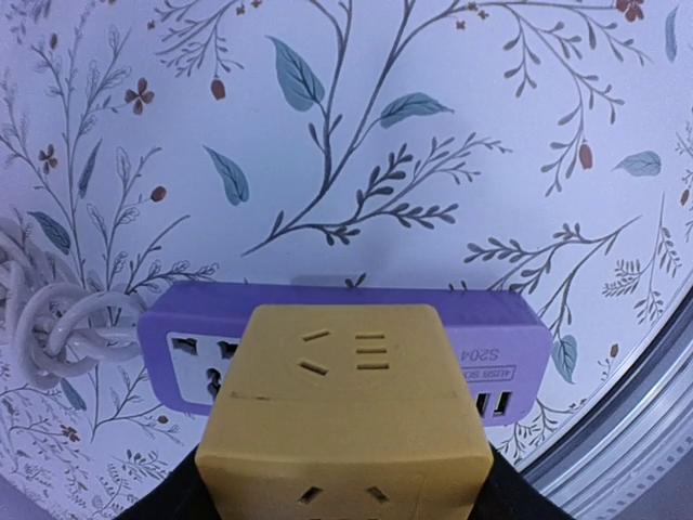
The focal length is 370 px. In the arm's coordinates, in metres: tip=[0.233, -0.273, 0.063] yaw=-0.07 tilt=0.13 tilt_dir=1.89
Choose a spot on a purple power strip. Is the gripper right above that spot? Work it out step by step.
Purple power strip: pixel (509, 330)
Where the gripper would land: (351, 330)
Offset right in the image ≈ 0.056 m
Offset up in the image ≈ 0.017 m
Image right, in the arm's axes = (cos(yaw), sin(yaw)) = (cos(-0.07), sin(-0.07)) = (0.998, -0.070)
Image up, in the arm's axes = (-sin(yaw), cos(yaw)) = (0.070, 0.998)
Move = offset right × image right + offset up × image up = 0.056 × (0.998, -0.070) + 0.017 × (0.070, 0.998) = (0.057, 0.013) m
Target = tip + move = (0.233, -0.273) + (0.057, 0.013) = (0.290, -0.260) m
Length of the move = √(0.057² + 0.013²) = 0.058 m
Lined up (within 0.02 m)? 0.058 ≥ 0.02, so no
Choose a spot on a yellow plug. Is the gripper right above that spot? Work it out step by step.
Yellow plug: pixel (347, 434)
Where the gripper would land: (351, 330)
Offset right in the image ≈ 0.001 m
Offset up in the image ≈ 0.028 m, after correcting for the viewing angle (in raw pixels, the point is below the landing spot)
Image right, in the arm's axes = (cos(yaw), sin(yaw)) = (cos(-0.07), sin(-0.07)) = (0.998, -0.070)
Image up, in the arm's axes = (-sin(yaw), cos(yaw)) = (0.070, 0.998)
Move = offset right × image right + offset up × image up = 0.001 × (0.998, -0.070) + 0.028 × (0.070, 0.998) = (0.003, 0.028) m
Target = tip + move = (0.233, -0.273) + (0.003, 0.028) = (0.236, -0.245) m
Length of the move = √(0.003² + 0.028²) = 0.028 m
Lined up (within 0.02 m)? 0.028 ≥ 0.02, so no
